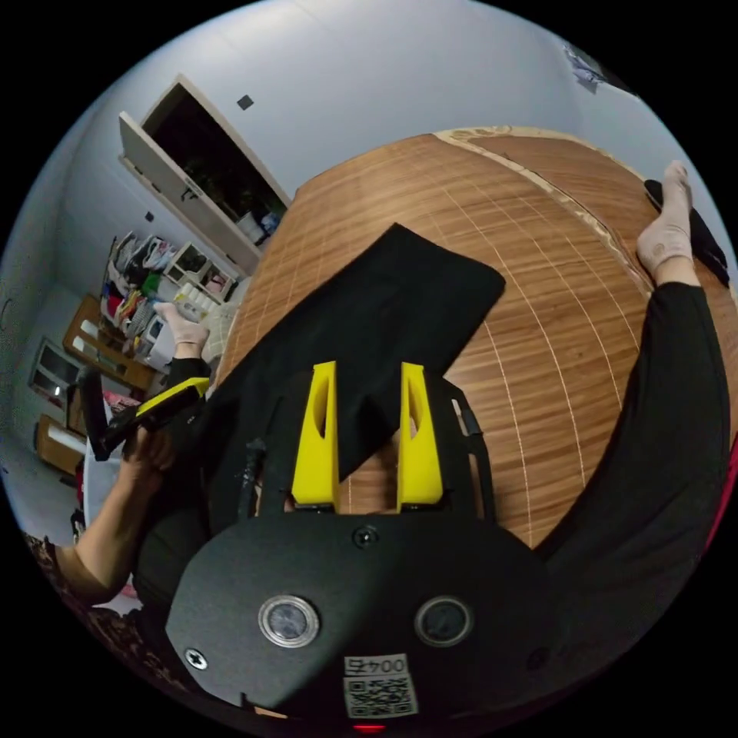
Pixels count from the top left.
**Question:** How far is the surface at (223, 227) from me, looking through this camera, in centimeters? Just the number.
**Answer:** 133.6

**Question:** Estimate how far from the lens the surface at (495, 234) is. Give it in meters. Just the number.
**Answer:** 0.307

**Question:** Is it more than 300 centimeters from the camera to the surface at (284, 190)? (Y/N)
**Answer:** N

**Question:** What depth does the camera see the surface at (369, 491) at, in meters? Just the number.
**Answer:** 0.234

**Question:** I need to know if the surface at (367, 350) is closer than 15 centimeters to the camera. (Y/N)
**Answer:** N

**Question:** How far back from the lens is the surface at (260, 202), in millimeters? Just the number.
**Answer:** 2645

